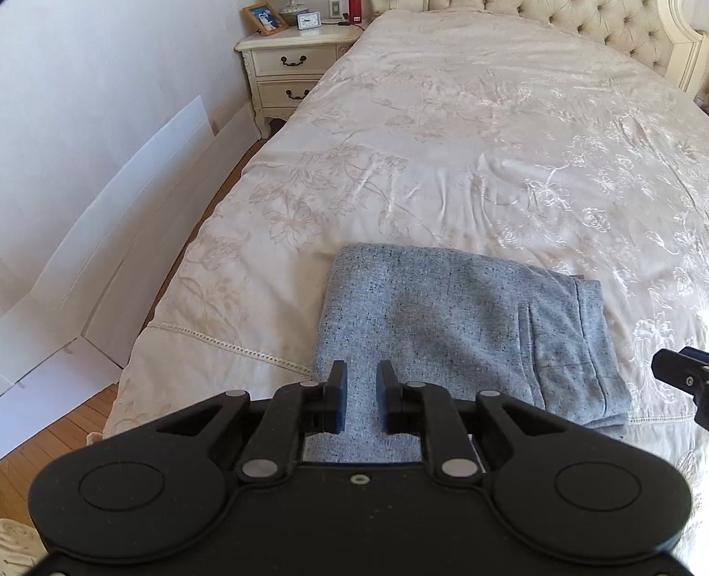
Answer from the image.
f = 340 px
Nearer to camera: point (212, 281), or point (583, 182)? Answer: Point (212, 281)
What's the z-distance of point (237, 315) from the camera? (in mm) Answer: Roughly 323 mm
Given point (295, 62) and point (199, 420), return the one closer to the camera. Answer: Point (199, 420)
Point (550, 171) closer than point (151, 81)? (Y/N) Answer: Y
